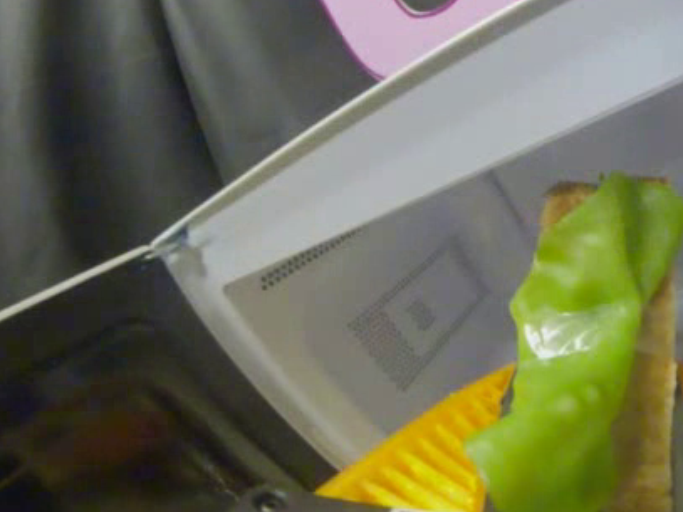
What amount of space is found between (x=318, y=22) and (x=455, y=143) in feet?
1.813

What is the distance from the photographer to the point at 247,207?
0.175m

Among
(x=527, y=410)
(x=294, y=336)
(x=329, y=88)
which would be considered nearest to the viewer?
(x=527, y=410)

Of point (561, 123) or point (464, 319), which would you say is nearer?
point (561, 123)

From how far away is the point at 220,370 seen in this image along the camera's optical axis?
28.54 inches

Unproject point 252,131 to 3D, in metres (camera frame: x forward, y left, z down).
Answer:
(0.749, 0.134, -0.186)

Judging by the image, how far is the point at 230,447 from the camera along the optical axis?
68.9cm

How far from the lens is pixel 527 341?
10.7cm

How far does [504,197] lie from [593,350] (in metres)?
0.324

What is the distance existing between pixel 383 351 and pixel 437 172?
14.8 cm

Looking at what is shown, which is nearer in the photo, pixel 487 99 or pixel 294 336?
pixel 487 99

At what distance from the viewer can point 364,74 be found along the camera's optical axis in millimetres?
580

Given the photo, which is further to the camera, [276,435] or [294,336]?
[276,435]

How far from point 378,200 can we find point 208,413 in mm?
645

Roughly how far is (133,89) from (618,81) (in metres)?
0.790

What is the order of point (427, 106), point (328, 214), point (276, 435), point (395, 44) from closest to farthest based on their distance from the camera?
point (427, 106) → point (328, 214) → point (395, 44) → point (276, 435)

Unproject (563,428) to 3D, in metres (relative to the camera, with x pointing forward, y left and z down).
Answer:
(0.092, -0.037, 0.039)

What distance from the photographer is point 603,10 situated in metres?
0.083

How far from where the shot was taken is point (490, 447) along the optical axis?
0.305 ft

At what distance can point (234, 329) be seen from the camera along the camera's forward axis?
0.204m

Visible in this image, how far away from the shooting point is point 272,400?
8.15 inches

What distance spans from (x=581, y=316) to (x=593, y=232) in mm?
21

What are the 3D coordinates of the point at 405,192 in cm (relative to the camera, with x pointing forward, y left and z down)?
(13.5, -1.6, -1.8)
